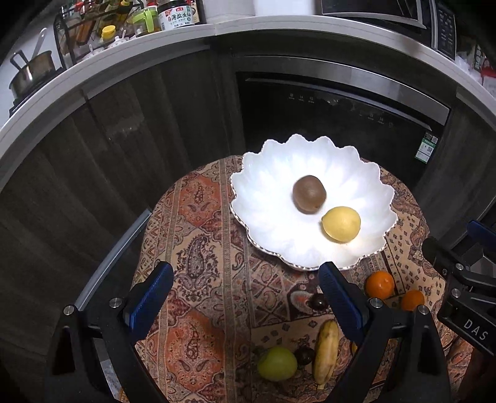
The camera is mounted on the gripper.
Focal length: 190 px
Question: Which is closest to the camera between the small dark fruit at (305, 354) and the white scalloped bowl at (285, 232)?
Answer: the small dark fruit

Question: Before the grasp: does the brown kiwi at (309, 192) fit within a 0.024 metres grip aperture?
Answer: no

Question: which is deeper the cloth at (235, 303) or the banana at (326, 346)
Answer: the cloth

